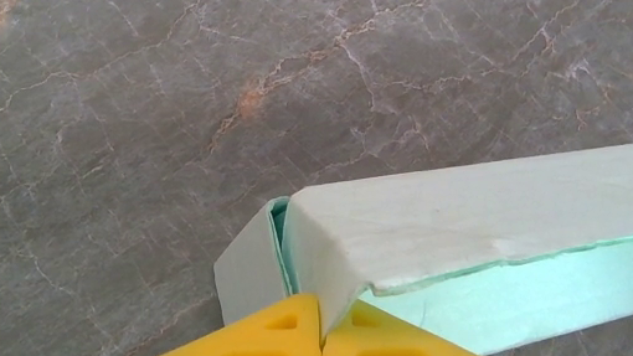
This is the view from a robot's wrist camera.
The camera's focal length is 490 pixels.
shift to point the fingers at the paper box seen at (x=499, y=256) = 3.0 centimeters to the right / 2.0 centimeters up
